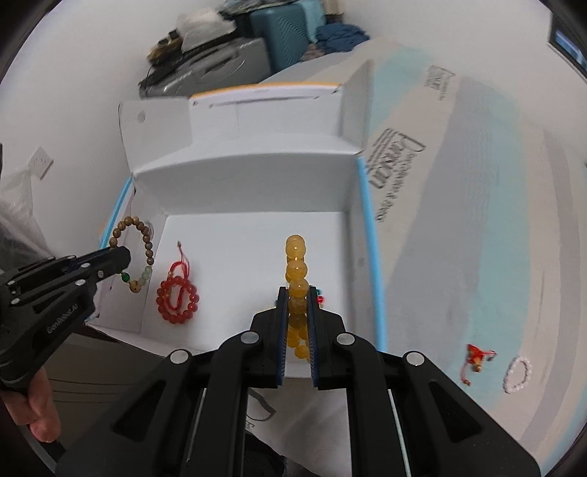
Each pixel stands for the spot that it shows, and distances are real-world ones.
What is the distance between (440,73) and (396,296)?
88.5 cm

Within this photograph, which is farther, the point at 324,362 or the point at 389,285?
the point at 389,285

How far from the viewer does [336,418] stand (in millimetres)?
221

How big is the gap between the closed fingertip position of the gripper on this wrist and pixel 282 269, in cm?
18.9

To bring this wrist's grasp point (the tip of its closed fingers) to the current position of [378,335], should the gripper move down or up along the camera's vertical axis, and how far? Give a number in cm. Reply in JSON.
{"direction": "down", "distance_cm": 4.0}

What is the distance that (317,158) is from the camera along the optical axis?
260mm

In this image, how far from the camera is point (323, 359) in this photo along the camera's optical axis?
67 millimetres

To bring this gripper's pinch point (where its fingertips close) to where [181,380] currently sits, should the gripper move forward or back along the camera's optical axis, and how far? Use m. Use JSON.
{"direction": "back", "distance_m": 0.079}

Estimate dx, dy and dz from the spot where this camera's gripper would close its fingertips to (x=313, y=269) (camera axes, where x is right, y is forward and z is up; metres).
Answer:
(0.018, 0.184, -0.005)

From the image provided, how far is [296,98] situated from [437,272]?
1.384 feet

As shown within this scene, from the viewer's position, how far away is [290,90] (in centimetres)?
40.0

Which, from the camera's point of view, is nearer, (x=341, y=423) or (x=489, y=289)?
(x=341, y=423)

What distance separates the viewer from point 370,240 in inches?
7.91

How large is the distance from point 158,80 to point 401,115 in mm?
737

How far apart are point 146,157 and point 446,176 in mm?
569

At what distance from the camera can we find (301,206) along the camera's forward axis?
347mm

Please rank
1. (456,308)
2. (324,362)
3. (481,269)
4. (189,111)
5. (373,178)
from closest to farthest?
(324,362), (456,308), (481,269), (373,178), (189,111)

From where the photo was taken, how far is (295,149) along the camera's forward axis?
25.6 centimetres

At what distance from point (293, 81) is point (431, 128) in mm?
450

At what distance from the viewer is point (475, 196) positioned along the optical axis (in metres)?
0.356

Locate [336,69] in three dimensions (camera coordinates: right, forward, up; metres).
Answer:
(0.132, 0.631, 0.607)

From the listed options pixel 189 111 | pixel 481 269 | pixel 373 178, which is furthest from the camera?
pixel 189 111

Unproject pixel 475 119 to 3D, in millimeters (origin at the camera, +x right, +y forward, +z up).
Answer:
(563, 479, 383)

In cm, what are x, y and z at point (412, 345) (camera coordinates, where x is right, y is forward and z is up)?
(15.1, 25.2, -14.1)

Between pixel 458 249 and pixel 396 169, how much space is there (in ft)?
0.623

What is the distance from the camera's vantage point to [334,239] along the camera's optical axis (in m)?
0.333

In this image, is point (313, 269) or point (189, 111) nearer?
point (313, 269)
